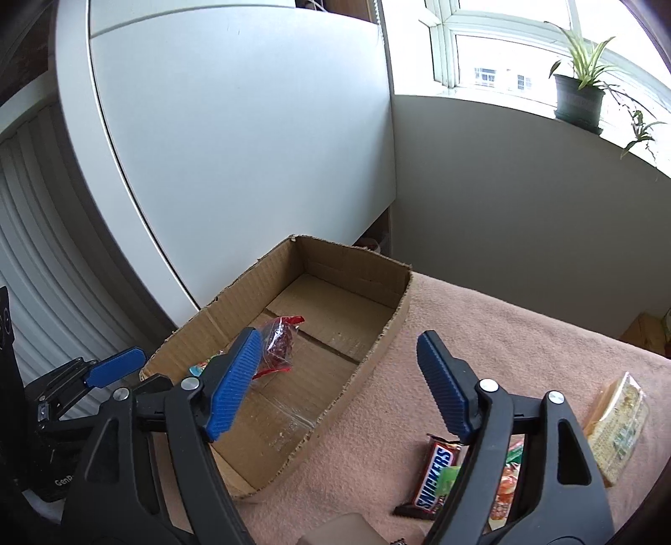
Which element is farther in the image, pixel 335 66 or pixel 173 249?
pixel 335 66

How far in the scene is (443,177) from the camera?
0.615m

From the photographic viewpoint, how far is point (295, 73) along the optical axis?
0.309 meters

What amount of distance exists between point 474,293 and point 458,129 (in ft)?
1.462

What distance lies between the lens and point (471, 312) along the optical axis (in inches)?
10.30

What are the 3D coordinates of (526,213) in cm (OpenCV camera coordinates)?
(48.4, -13.1, 51.9)

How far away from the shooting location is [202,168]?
0.255m

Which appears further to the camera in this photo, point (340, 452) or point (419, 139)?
point (419, 139)

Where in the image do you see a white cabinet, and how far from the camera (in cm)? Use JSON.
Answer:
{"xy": [251, 146], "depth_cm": 30.1}

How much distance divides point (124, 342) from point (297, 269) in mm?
333

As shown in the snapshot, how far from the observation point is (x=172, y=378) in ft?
0.702

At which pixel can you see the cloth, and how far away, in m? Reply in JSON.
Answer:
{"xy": [504, 335], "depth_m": 0.230}

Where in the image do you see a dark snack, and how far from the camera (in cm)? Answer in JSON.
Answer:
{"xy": [280, 339], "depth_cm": 23.8}

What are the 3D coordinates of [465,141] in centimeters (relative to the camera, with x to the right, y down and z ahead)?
(31.2, -29.9, 51.9)

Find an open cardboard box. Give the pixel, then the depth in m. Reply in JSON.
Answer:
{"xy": [378, 348], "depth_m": 0.197}

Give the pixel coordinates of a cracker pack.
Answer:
(616,428)

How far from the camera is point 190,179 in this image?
24.6 centimetres

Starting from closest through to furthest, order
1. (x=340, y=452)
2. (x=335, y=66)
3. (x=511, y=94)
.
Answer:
(x=340, y=452) < (x=335, y=66) < (x=511, y=94)

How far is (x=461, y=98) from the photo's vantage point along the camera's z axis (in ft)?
1.513

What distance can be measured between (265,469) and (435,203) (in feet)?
2.309

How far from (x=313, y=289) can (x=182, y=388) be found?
0.256 metres

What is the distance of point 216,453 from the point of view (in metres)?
0.168
